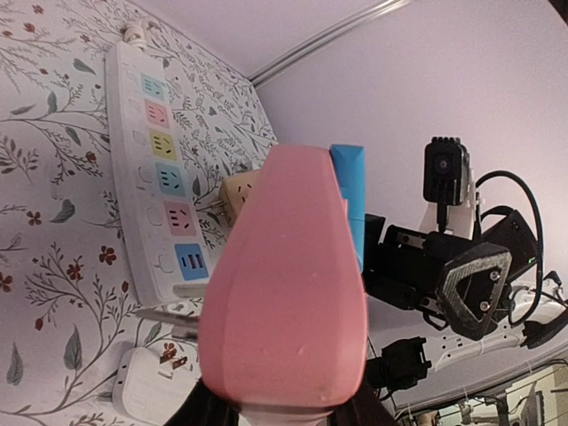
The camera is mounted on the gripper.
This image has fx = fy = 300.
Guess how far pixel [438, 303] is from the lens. 14.6 centimeters
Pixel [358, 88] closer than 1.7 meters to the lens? yep
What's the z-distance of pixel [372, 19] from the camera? 70.4 centimeters
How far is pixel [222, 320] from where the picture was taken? 5.8 centimeters
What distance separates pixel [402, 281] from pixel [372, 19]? 76.6 centimeters
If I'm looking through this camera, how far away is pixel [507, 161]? 57.7 centimeters
